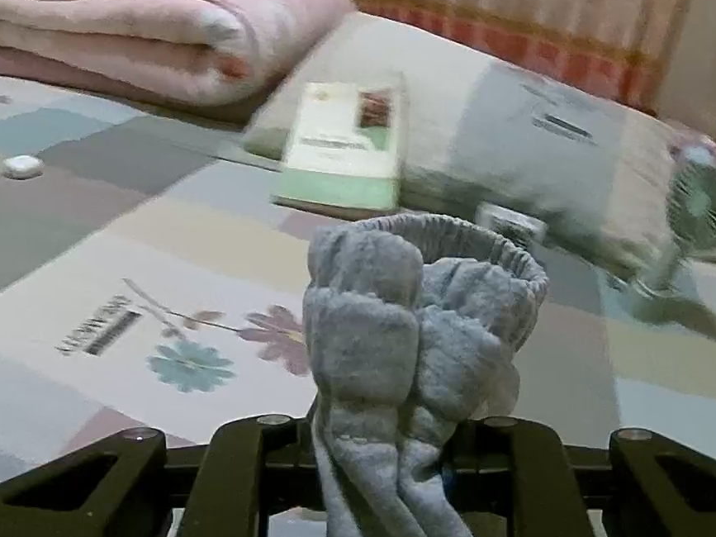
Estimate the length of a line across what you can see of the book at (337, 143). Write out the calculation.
Real size ≈ 16.8 cm
Edges: (288, 138), (402, 151)
Size in pixels = sqrt((402 - 288)^2 + (151 - 138)^2) = 115 px
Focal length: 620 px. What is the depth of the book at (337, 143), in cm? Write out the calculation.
Distance from the camera = focal length * real size / size in pixels = 620 * 16.8 / 115 = 90.6 cm
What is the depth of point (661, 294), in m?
0.718
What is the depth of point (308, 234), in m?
0.762
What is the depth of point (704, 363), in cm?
64.9
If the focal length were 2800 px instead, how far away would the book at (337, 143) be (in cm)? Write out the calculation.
Distance from the camera = focal length * real size / size in pixels = 2800 * 16.8 / 115 = 409.0 cm
